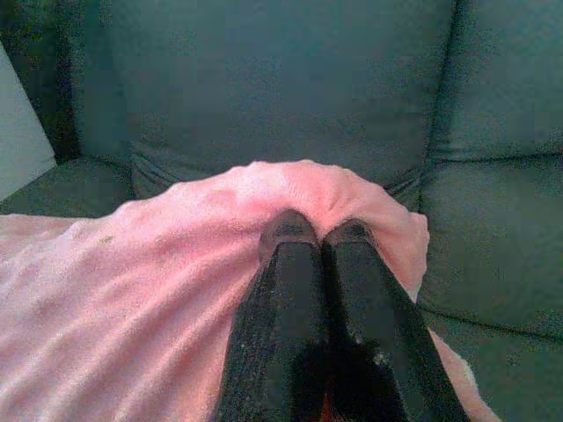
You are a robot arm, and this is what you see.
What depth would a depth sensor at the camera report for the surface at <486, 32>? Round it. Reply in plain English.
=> Looking through the camera, the surface at <486, 32> is about 44 cm away.
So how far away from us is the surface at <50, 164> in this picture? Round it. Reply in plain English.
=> The surface at <50, 164> sits 70 cm from the camera.
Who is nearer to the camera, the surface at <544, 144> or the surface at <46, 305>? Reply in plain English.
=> From the camera's viewpoint, the closer of the surface at <544, 144> and the surface at <46, 305> is the surface at <46, 305>.
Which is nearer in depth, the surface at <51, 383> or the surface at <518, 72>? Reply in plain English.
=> Weighing the surface at <51, 383> against the surface at <518, 72> for camera distance, the nearer is the surface at <51, 383>.
